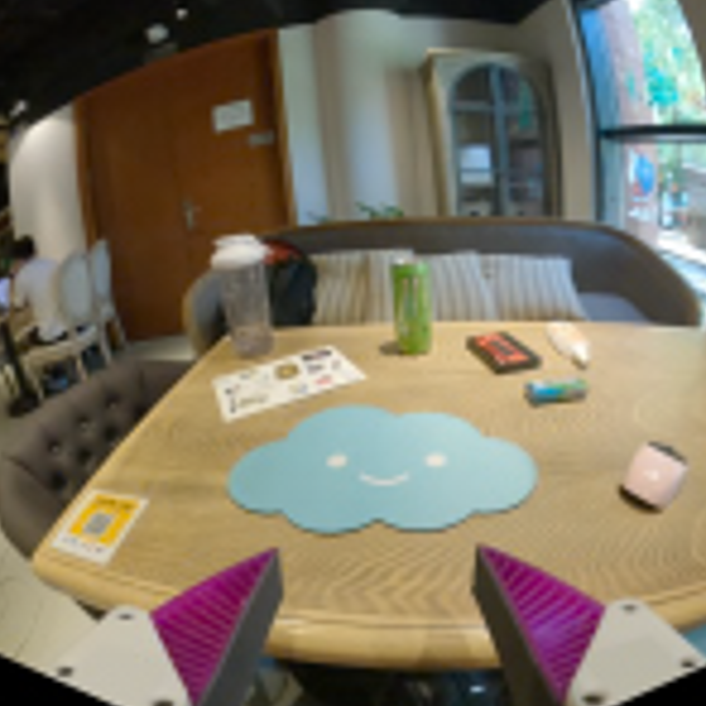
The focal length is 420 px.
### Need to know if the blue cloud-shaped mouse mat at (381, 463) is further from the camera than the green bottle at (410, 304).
no

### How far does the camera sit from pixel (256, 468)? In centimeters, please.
43.8 cm

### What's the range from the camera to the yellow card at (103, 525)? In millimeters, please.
363 mm

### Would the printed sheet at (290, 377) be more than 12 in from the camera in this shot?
yes

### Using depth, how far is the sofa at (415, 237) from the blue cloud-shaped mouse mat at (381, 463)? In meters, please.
1.365 m

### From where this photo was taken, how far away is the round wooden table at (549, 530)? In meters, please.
0.308 m

